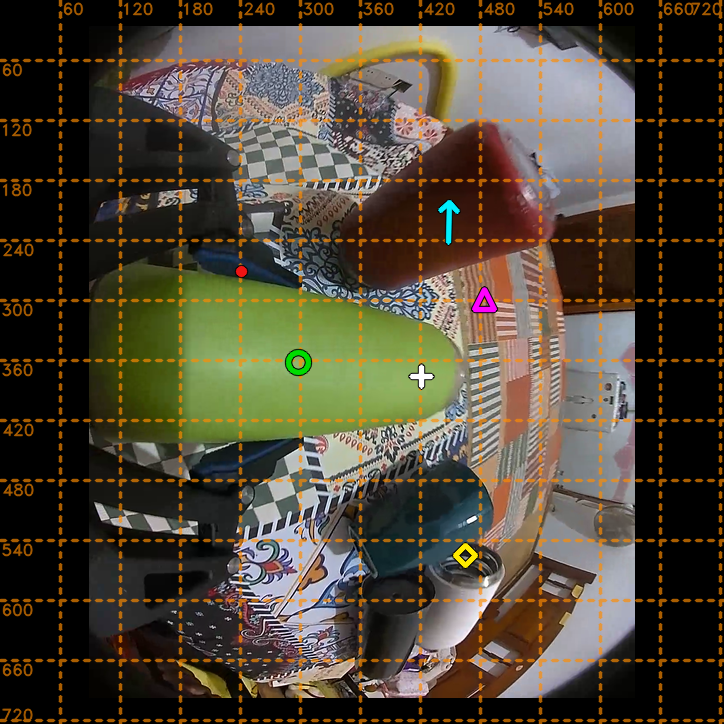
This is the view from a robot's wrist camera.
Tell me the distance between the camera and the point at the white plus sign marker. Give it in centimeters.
11.4 centimeters

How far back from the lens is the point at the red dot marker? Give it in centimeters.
8.0 centimeters

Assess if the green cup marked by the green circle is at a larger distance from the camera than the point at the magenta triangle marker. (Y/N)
N

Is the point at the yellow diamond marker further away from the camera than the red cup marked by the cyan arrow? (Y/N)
Y

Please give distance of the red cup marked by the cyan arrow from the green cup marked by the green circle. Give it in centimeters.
7.9 centimeters

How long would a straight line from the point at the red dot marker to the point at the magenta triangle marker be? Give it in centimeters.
58.0 centimeters

